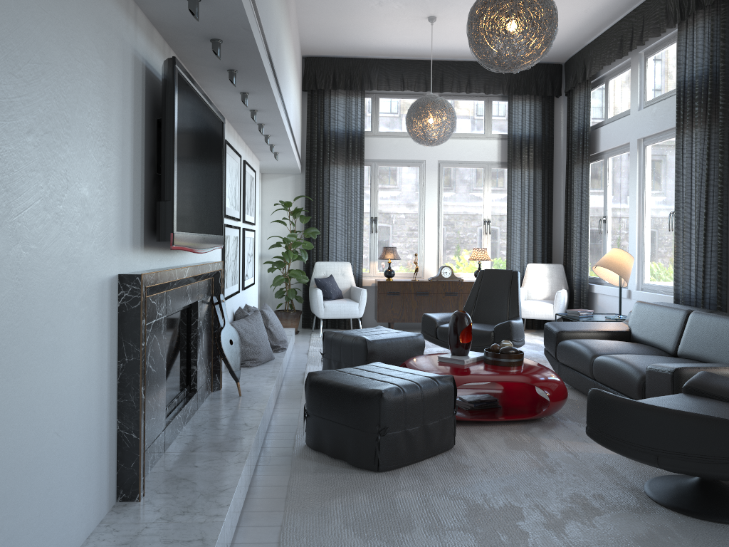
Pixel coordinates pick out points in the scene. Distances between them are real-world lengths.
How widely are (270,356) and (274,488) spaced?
2.06m

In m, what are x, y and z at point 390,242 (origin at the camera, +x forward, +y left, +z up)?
(7.84, -0.32, 0.07)

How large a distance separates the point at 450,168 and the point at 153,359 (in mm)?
5937

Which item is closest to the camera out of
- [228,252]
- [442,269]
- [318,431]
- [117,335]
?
[117,335]

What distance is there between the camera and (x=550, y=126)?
7.83 metres

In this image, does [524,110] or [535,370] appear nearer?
[535,370]

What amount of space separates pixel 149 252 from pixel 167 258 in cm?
30

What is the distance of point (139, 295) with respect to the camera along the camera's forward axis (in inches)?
83.4

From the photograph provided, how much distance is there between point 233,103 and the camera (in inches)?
153

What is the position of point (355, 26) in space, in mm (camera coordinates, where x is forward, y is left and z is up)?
(6597, 93, 2315)

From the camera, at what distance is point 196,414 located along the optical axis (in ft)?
10.5

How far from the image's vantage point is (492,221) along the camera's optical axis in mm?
7918

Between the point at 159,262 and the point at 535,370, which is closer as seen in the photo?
the point at 159,262

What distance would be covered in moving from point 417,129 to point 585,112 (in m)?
2.26

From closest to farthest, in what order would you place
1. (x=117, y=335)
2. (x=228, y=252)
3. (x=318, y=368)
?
(x=117, y=335)
(x=228, y=252)
(x=318, y=368)

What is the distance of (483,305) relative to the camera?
5.62 m

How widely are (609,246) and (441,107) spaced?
247 cm

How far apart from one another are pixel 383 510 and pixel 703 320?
257 centimetres

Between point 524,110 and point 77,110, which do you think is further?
point 524,110

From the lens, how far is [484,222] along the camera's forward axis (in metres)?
7.88

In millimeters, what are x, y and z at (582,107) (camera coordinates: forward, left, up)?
(7221, -2498, 1613)

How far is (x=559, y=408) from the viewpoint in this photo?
11.9 ft

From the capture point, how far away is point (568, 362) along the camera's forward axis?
4.46 meters
